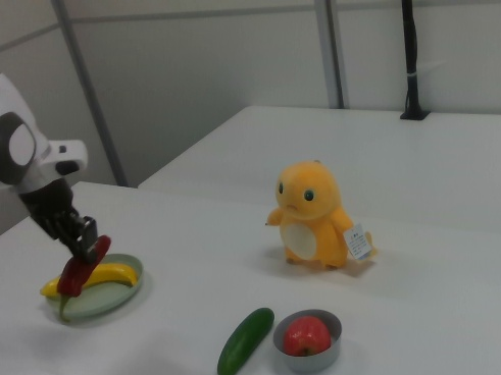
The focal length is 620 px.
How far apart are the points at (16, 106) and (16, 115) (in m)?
0.021
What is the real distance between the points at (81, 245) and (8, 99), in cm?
27.7
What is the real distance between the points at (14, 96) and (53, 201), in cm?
17.4
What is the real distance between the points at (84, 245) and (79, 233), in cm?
2.2
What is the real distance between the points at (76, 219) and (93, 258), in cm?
9.5
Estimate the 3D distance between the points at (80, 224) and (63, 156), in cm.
12.4
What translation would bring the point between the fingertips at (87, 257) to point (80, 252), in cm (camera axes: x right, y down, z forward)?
-1.4, -0.9, 0.3
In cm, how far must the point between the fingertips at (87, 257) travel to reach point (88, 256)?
2.7
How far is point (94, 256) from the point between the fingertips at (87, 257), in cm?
2.9
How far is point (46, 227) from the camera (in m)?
1.078
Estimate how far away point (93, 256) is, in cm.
108.9
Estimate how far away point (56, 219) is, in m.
1.037
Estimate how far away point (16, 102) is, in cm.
89.6
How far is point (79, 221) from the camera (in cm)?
102.0
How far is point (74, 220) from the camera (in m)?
1.024
